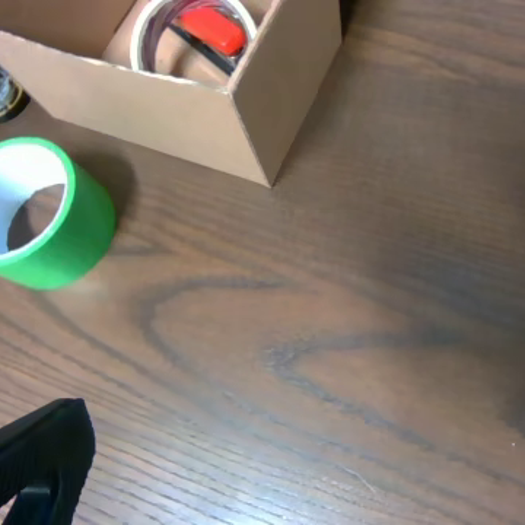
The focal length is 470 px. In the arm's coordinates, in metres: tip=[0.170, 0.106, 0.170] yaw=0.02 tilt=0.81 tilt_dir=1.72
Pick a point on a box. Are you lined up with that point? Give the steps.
Box: at (225, 126)
Where the gripper would land if lowered vertically: (355, 441)
Error right in the picture: about -0.065 m
Error up in the picture: about 0.161 m
Picture right, in the arm's axes = (cos(yaw), sin(yaw)) = (cos(0.02), sin(0.02)) = (1.000, 0.020)
Picture up, in the arm's axes = (-sin(yaw), cos(yaw)) = (-0.020, 1.000)
Move = error right * picture right + error up * picture up = -0.065 * (1.000, 0.020) + 0.161 * (-0.020, 1.000) = (-0.068, 0.160) m
Target = tip + move = (0.170, 0.106) + (-0.068, 0.160) = (0.102, 0.266) m
Length of the move = sqrt((-0.068)^2 + 0.160^2) = 0.174 m
Lined up (within 0.02 m)? 0.174 >= 0.02, so no
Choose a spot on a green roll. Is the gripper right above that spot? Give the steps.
Green roll: at (24, 165)
Where the gripper would land if lowered vertically: (355, 441)
Error right in the picture: about -0.217 m
Error up in the picture: about 0.171 m
Picture right, in the arm's axes = (cos(yaw), sin(yaw)) = (cos(0.02), sin(0.02)) = (1.000, 0.020)
Picture up, in the arm's axes = (-sin(yaw), cos(yaw)) = (-0.020, 1.000)
Move = error right * picture right + error up * picture up = -0.217 * (1.000, 0.020) + 0.171 * (-0.020, 1.000) = (-0.220, 0.167) m
Target = tip + move = (0.170, 0.106) + (-0.220, 0.167) = (-0.050, 0.273) m
Length of the move = sqrt((-0.220)^2 + 0.167^2) = 0.276 m
Lined up (within 0.02 m)? 0.276 >= 0.02, so no
